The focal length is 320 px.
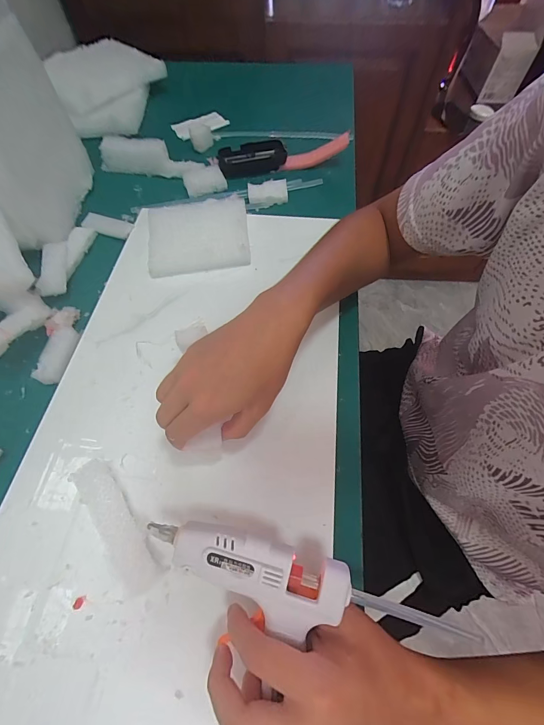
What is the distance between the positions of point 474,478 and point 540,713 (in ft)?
0.500

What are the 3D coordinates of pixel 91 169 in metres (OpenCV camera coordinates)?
(-0.297, -0.317, 0.530)

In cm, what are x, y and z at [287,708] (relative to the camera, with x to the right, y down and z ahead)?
(0.9, 19.5, 18.1)

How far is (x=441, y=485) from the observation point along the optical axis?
1.079 feet

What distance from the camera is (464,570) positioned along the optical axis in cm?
39.1

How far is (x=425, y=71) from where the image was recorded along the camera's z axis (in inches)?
30.81

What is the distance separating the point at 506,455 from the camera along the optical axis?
24.6cm

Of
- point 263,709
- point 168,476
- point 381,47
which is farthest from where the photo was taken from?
point 381,47

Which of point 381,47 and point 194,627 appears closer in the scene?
point 194,627

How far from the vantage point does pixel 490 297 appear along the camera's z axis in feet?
0.856

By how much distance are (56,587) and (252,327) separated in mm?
263

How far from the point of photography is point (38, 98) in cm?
41.8

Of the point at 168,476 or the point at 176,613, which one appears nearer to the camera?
the point at 176,613

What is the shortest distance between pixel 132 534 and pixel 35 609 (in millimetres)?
92

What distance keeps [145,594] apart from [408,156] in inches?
47.05

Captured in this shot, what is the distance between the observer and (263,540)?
217 millimetres

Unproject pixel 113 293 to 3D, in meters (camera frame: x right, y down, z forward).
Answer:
(-0.201, -0.088, 0.409)

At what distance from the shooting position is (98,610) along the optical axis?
253 mm

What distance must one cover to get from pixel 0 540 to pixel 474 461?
1.357ft

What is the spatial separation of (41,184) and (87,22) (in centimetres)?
72.0

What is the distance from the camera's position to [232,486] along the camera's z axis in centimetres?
29.6

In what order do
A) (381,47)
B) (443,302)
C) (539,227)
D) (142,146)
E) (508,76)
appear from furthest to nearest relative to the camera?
(443,302) → (508,76) → (381,47) → (142,146) → (539,227)

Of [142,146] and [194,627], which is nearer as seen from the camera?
[194,627]
